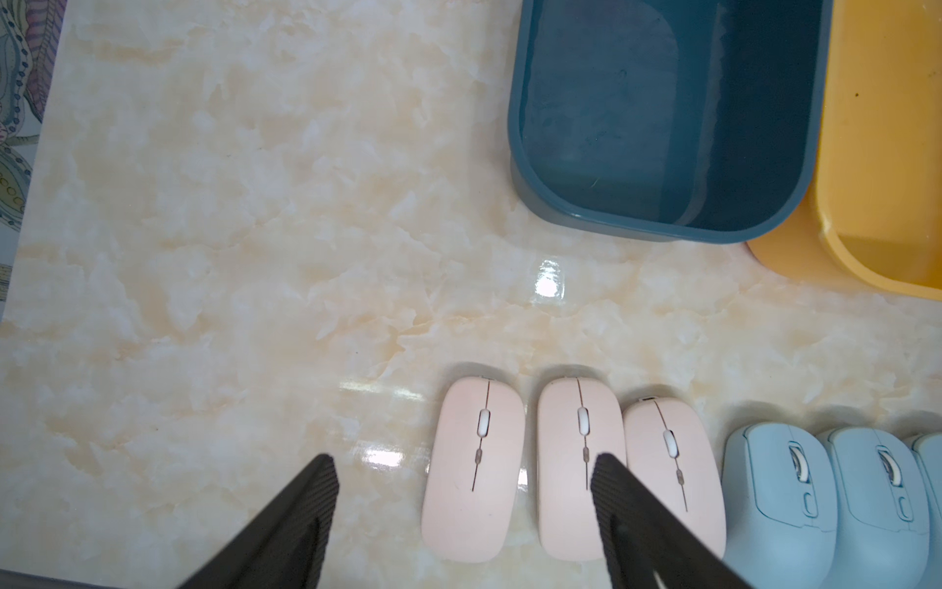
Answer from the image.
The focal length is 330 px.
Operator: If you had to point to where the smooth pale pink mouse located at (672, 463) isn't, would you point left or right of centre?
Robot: left
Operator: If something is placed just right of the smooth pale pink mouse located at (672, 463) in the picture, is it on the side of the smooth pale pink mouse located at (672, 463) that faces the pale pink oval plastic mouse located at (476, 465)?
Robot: no
